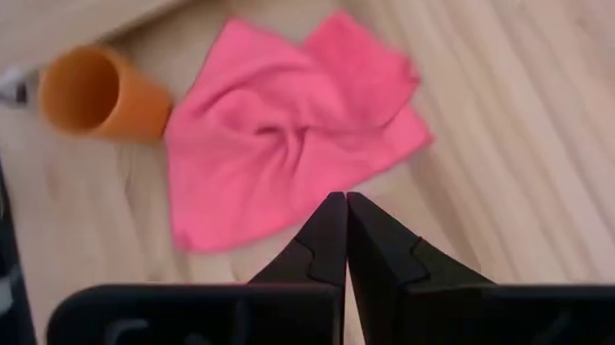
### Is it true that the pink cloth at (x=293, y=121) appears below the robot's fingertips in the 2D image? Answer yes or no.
no

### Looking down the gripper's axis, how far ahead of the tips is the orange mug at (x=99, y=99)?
28.6 cm

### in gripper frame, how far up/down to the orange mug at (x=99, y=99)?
3.6 cm down

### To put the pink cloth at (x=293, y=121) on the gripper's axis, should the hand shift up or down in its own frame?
down

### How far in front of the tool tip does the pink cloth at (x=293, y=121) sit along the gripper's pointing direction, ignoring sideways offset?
25.6 cm

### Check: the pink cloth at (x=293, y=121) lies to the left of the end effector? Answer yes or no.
yes

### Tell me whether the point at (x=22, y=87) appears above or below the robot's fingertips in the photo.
above

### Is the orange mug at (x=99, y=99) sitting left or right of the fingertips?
left

